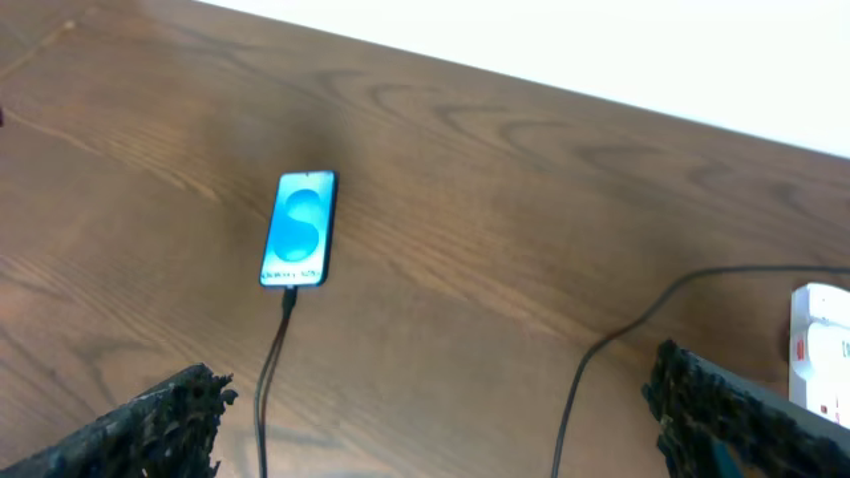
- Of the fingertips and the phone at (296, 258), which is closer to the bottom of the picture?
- The fingertips are closer to the bottom edge than the phone at (296, 258).
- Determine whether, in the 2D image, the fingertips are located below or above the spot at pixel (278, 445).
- In the 2D image, the fingertips are above the spot at pixel (278, 445).
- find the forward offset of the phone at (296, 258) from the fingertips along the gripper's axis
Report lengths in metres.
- About 0.367 metres.
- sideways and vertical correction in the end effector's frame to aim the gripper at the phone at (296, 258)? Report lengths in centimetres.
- It's 14.5 centimetres to the left and 15.7 centimetres down.
